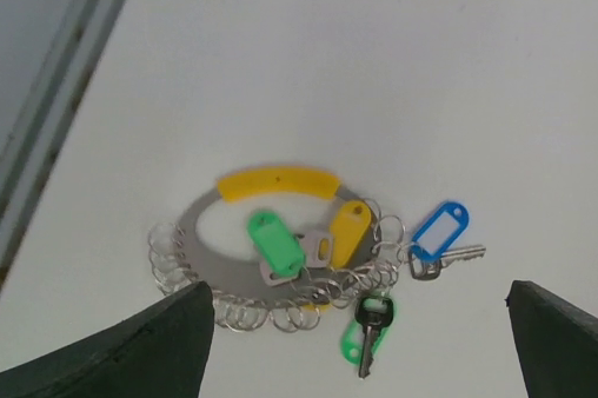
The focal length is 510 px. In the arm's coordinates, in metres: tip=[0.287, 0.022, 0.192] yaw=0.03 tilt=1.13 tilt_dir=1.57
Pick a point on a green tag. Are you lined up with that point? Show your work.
Green tag: pixel (274, 241)
Spot straight below the gripper: (348, 328)
Offset right in the picture: about -0.047 m
Offset up in the picture: about 0.054 m
Picture right, in the arm's axes = (cos(yaw), sin(yaw)) = (cos(0.03), sin(0.03)) = (1.000, 0.030)
Picture up, in the arm's axes = (-sin(yaw), cos(yaw)) = (-0.030, 1.000)
Move = offset right * picture right + offset up * picture up = -0.047 * (1.000, 0.030) + 0.054 * (-0.030, 1.000) = (-0.049, 0.053) m
Target = tip + move = (0.287, 0.022) + (-0.049, 0.053) = (0.238, 0.075) m
Length of the move = sqrt((-0.049)^2 + 0.053^2) = 0.072 m
Lined up (within 0.02 m)? 0.072 >= 0.02, so no
